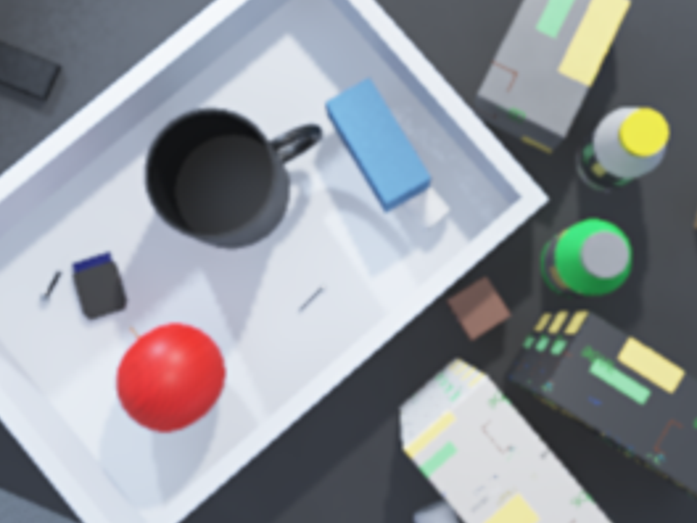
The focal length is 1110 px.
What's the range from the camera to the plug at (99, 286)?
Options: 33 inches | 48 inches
33 inches
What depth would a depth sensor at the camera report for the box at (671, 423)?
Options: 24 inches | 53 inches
24 inches
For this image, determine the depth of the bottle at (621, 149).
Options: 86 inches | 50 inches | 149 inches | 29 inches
29 inches
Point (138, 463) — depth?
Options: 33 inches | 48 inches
33 inches
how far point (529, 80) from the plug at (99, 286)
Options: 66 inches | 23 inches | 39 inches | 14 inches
14 inches
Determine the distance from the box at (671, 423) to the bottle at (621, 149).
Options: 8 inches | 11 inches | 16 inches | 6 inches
8 inches
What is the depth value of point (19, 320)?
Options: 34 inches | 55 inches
34 inches
